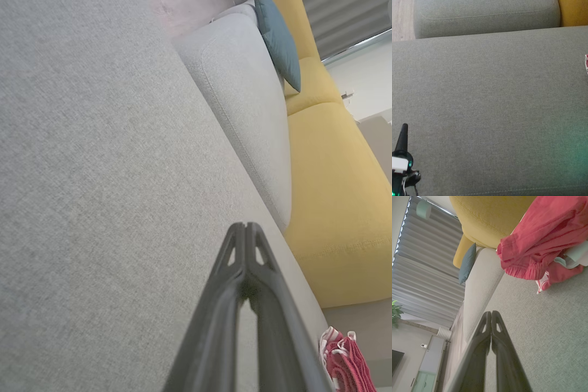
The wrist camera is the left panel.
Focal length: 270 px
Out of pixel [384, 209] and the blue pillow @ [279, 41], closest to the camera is pixel [384, 209].
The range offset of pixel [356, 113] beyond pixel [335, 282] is 104.1 cm.
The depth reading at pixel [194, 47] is 61.6 cm.
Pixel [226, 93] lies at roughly 59.9 cm from the camera.
